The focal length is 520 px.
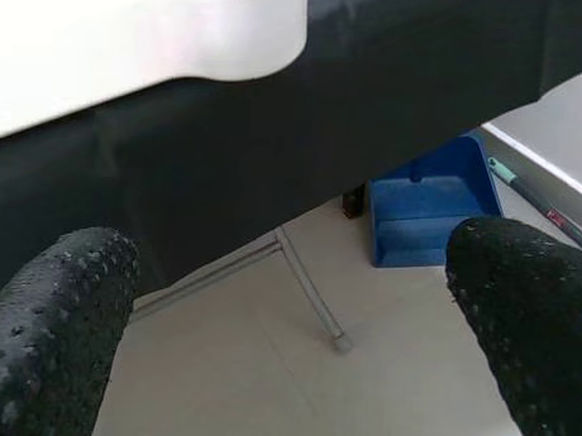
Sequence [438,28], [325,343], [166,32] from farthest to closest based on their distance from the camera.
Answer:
[325,343]
[438,28]
[166,32]

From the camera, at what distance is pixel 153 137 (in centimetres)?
19.6

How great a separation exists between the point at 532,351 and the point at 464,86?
202 mm

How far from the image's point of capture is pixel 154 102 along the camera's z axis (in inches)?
7.61

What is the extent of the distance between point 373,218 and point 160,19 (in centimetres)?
91.0

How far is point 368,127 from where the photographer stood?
237 millimetres

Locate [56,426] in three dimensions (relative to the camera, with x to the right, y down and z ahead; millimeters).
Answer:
(-29, 26, 63)

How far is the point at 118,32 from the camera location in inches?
6.88

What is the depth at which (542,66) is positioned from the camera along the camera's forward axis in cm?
27.1

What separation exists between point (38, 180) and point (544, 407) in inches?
6.86

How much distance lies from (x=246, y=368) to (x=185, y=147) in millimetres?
763

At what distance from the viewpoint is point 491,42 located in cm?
24.9

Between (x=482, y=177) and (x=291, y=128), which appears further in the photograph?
(x=482, y=177)

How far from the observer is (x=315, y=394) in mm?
867

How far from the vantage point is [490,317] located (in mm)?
88

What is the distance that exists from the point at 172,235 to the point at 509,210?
3.454ft

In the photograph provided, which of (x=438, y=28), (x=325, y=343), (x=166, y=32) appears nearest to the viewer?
(x=166, y=32)

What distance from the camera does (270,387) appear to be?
88.0 cm

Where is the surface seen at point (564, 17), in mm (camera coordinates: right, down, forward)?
(137, -101, 262)

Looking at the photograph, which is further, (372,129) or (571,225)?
(571,225)

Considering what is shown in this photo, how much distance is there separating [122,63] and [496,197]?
0.944m

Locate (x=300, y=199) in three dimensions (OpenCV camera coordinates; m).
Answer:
(0.004, -0.009, 0.238)
